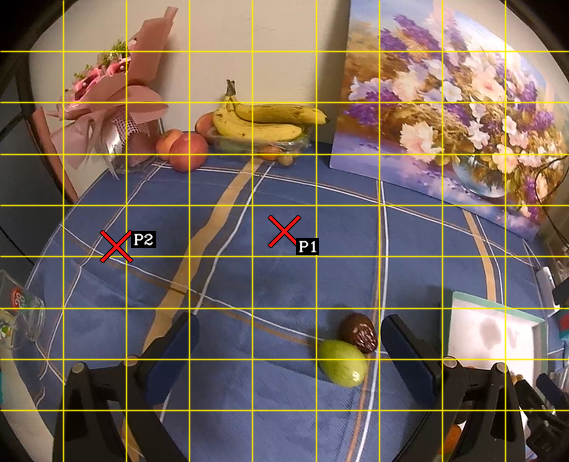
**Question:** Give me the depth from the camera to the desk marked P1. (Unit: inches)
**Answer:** roughly 11.1 in

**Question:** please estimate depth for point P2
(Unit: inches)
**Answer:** roughly 10.3 in

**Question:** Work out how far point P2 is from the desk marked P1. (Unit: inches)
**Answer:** roughly 10.4 in

